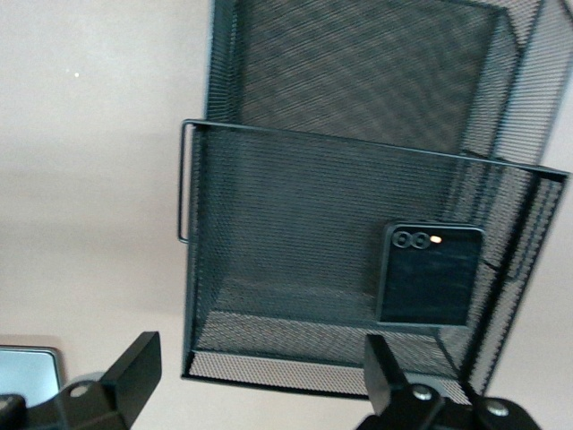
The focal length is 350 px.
What forward advance puts the fingertips level with the phone near <431, 260>, in cm?
9.2

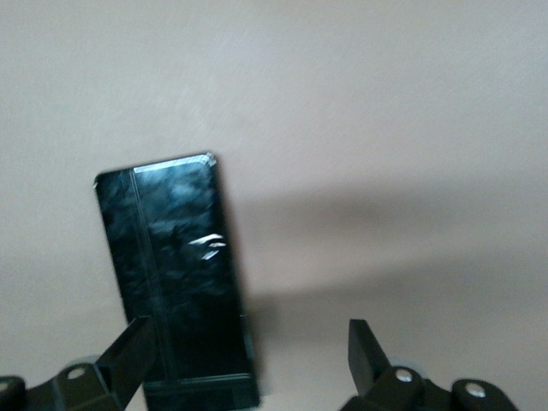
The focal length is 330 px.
What forward advance puts the fingertips level with the phone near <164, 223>, in cm?
3.6

